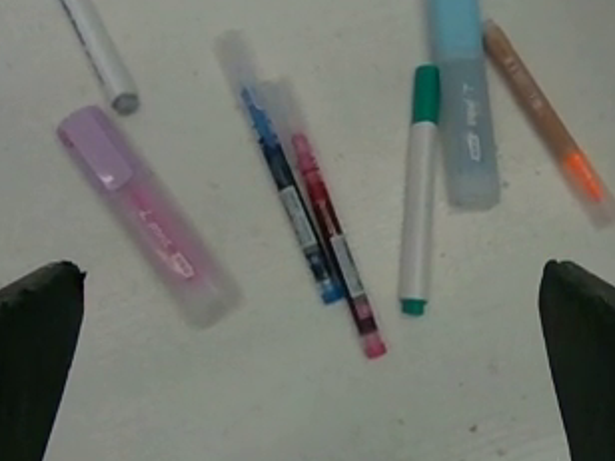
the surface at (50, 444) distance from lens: 36.3 centimeters
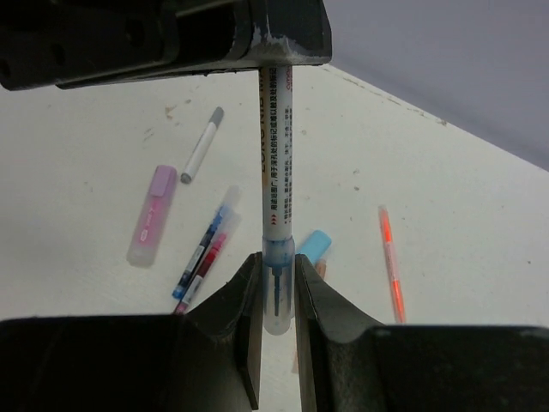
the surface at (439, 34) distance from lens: 47.3 centimeters
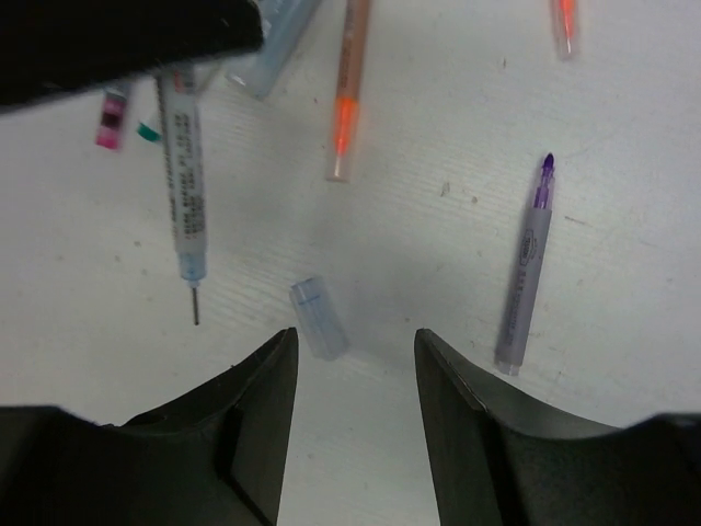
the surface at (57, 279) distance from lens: 25.0 centimeters
